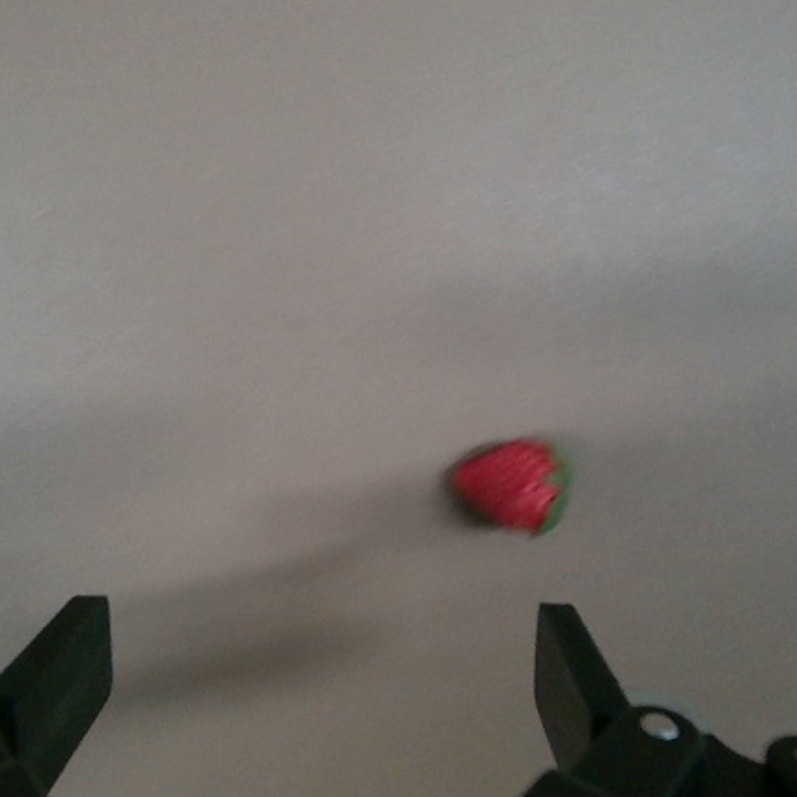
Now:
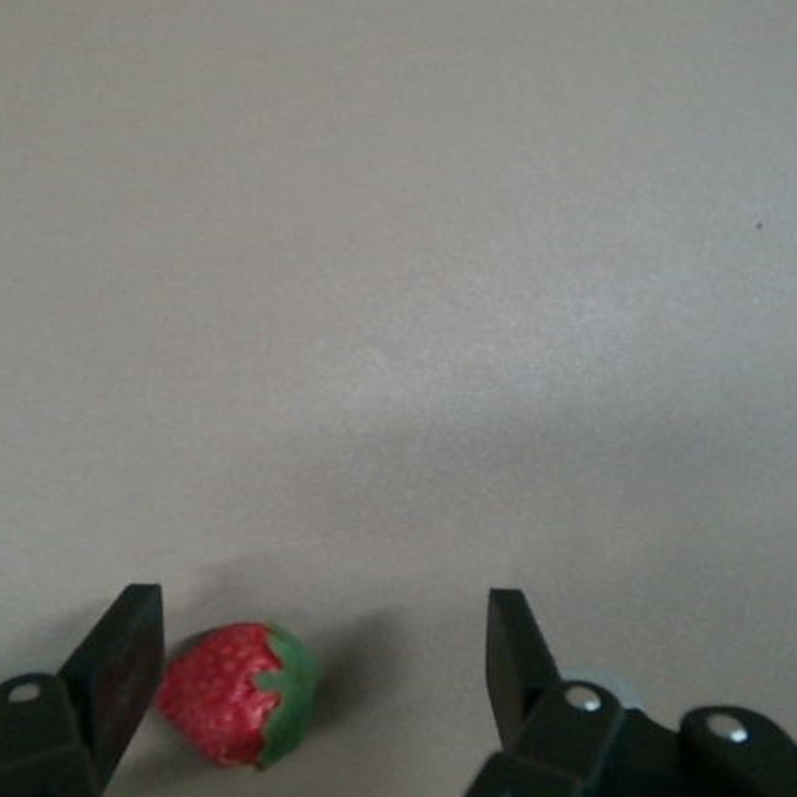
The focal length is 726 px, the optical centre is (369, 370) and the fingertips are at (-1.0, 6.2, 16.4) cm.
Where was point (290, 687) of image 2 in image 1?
[562, 486]
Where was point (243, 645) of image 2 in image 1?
[531, 456]
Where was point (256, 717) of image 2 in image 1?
[542, 503]
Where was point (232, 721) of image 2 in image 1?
[525, 504]
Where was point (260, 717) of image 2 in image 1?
[545, 503]
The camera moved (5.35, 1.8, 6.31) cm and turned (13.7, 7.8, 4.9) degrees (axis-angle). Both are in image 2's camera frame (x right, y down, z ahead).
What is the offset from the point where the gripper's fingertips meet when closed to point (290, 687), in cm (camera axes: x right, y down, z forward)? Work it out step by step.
Same point in image 1: (562, 486)
Lens distortion: small
Without the rotation = (562, 486) rotated by (-13.7, -7.8, -4.9) degrees = (485, 655)
Parallax in x = 485 − 290 = 195 px
Pixels from centre = 485 − 369 = 116 px
Depth = (focal length × move right − pixels from centre × move ahead) / parallax = (726 × 5.35 − 116 × 6.31) / 195 = (3884.1 − 731.96) / 195 = 3152.14 / 195 = 16.2 cm
Right of the camera = (x − centre x) × depth / focal length = (290 − 369) × 16.2 / 726 = -1.8 cm
Down from the camera = (y − centre y) × depth / focal length = (687 − 370) × 16.2 / 726 = 7.1 cm
From the fingertips = (right, down, depth) − fingertips = (-1.8, 7.1, 16.2) − (-1.0, 6.2, 16.4) = (-0.8, 0.9, -0.2) cm
If I closed now, would that point be between the fingertips? yes
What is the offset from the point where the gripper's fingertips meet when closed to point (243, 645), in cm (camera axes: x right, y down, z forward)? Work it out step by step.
Same point in image 1: (531, 456)
Lens distortion: small
Without the rotation = (531, 456) rotated by (-13.7, -7.8, -4.9) degrees = (450, 626)
Parallax in x = 450 − 243 = 207 px
Pixels from centre = 450 − 369 = 81 px
Depth = (focal length × move right − pixels from centre × move ahead) / parallax = (726 × 5.35 − 81 × 6.31) / 207 = (3884.1 − 511.11) / 207 = 3372.99 / 207 = 16.3 cm
Right of the camera = (x − centre x) × depth / focal length = (243 − 369) × 16.3 / 726 = -2.8 cm
Down from the camera = (y − centre y) × depth / focal length = (645 − 370) × 16.3 / 726 = 6.2 cm
From the fingertips = (right, down, depth) − fingertips = (-2.8, 6.2, 16.3) − (-1.0, 6.2, 16.4) = (-1.8, 0.0, -0.1) cm
If I closed now, would that point be between the fingertips? yes
